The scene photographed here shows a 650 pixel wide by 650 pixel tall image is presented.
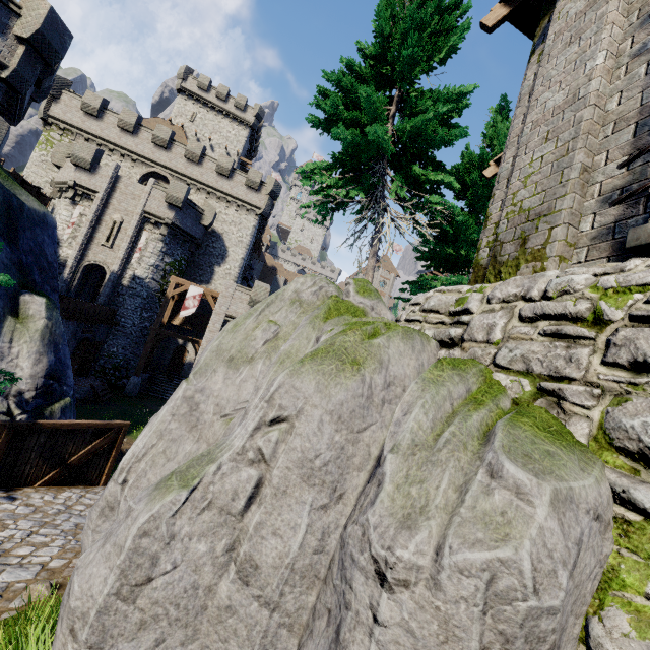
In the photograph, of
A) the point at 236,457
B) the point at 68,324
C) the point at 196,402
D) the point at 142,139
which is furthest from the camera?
the point at 142,139

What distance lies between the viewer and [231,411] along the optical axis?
5812mm

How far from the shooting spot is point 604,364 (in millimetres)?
2346

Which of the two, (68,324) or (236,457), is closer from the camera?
(236,457)

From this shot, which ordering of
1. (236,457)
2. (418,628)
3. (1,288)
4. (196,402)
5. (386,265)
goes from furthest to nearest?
(386,265) > (1,288) > (196,402) > (236,457) > (418,628)

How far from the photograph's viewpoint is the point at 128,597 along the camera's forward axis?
6.66 feet

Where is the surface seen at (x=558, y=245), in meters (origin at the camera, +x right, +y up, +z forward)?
(2.49, 0.85, 3.47)

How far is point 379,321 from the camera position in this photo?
3.96m

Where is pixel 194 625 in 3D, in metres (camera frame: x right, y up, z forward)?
(-0.85, -1.95, 2.11)

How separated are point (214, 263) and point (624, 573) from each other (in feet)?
111

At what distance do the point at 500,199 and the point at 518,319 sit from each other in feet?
8.56

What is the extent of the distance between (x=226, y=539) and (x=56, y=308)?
1544 centimetres

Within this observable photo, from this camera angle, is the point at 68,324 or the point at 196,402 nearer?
the point at 196,402

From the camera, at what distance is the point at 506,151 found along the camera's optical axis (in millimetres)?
5152

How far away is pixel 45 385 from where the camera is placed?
12.3 meters

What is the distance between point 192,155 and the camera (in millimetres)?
31406

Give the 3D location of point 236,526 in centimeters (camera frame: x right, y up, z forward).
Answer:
(-64, -146, 235)

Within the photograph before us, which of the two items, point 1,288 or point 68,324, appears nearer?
point 1,288

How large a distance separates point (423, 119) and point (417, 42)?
2.34 m

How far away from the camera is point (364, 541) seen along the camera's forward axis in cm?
177

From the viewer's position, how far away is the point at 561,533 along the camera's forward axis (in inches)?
59.9

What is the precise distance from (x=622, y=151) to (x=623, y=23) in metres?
1.93

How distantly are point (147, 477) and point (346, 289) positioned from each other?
5.03m
